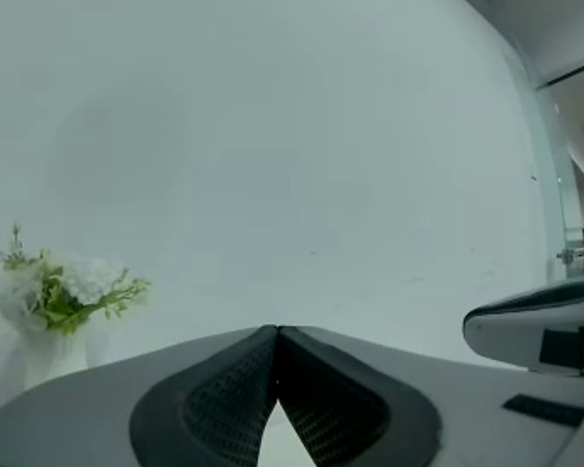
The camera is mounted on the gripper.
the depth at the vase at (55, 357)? I'd say 0.189 metres.
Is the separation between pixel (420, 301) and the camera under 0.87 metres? yes
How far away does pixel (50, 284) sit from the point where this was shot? Estimated at 0.175 metres.
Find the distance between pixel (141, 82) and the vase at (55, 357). That's roughly 0.447 metres.
